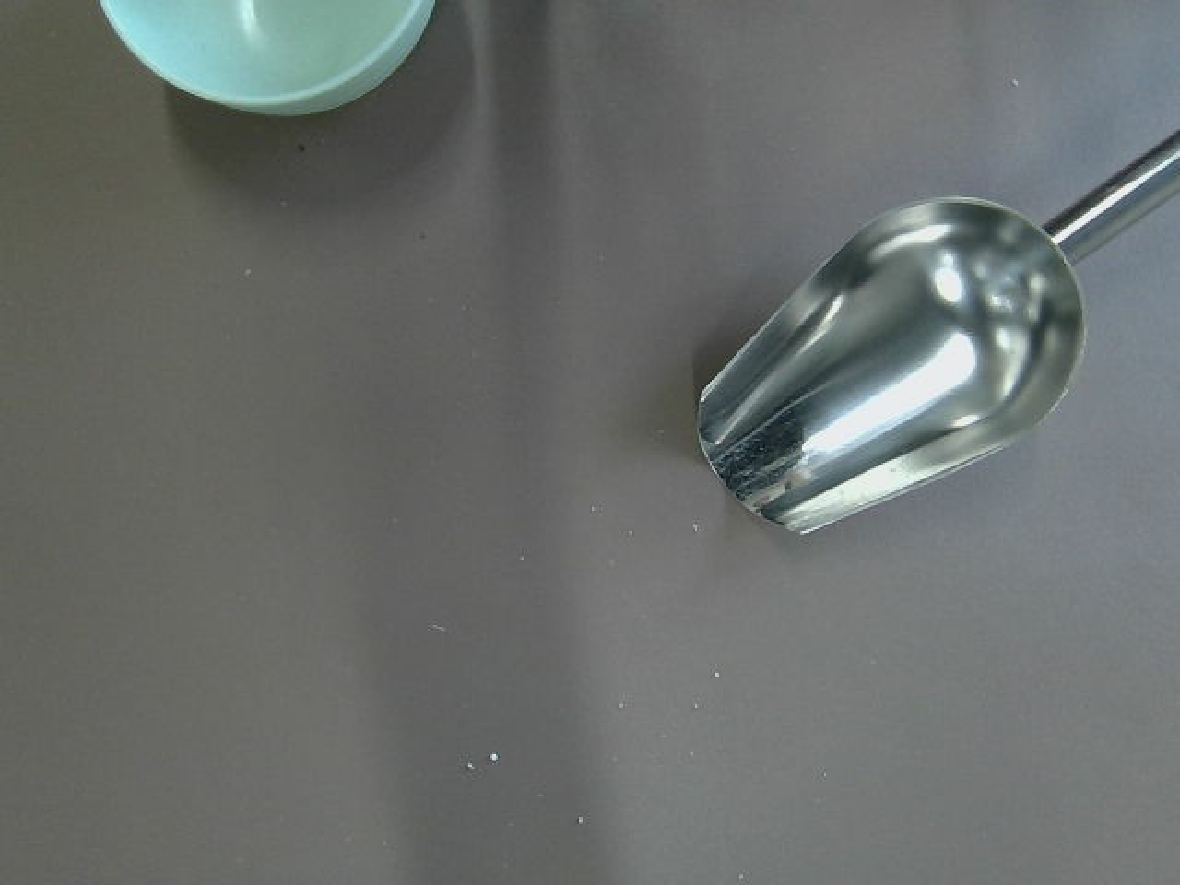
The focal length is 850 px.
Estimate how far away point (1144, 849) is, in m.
0.351
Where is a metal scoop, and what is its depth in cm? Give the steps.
Pixel: (895, 358)
Opposite edges: (899, 209), (1015, 439)
Apparent span = sqrt((1015 - 899)**2 + (439 - 209)**2) = 258 px
Real span ~ 9.8 cm
Distance = focal length * real span / apparent span = 850 * 9.8 / 258 = 32.3 cm
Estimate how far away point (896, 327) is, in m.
0.328
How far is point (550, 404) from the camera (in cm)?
36.4
